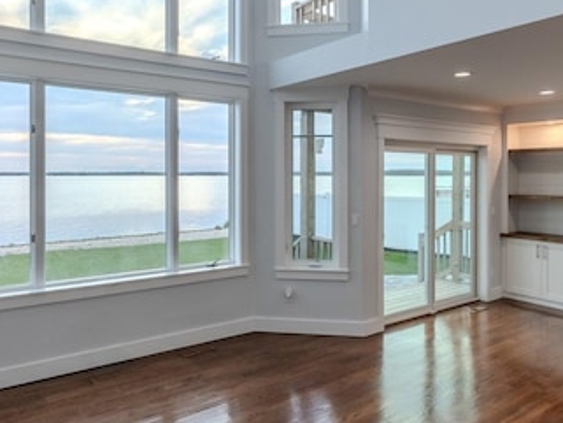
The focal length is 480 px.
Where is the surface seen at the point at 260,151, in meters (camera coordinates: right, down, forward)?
(-0.22, -0.62, 4.95)

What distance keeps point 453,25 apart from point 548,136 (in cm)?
401

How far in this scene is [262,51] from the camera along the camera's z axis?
4.90 m

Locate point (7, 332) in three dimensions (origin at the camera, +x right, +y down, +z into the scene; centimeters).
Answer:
(-209, 91, 371)

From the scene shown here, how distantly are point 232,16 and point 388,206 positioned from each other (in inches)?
104

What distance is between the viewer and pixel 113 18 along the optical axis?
4110 mm

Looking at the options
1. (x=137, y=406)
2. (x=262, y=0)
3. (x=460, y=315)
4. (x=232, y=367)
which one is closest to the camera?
(x=137, y=406)

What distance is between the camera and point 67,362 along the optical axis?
3.98m

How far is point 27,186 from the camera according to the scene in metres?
3.77

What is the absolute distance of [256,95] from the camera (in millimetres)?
4903

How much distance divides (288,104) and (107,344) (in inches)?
112

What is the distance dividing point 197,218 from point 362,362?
200 centimetres

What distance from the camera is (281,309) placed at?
505 cm

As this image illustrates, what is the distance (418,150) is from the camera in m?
5.52

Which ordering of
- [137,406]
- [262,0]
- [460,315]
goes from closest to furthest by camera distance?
1. [137,406]
2. [262,0]
3. [460,315]

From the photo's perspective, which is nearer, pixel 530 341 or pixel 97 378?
pixel 97 378

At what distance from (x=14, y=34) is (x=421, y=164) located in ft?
14.0

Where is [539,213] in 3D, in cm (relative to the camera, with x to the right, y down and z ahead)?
(345, 1, 659)

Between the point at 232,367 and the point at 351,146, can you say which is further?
the point at 351,146

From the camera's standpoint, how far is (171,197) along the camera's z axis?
14.8 ft

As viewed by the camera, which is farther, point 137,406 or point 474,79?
point 474,79

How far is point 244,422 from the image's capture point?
321cm

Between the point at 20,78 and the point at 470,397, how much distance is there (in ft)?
13.6
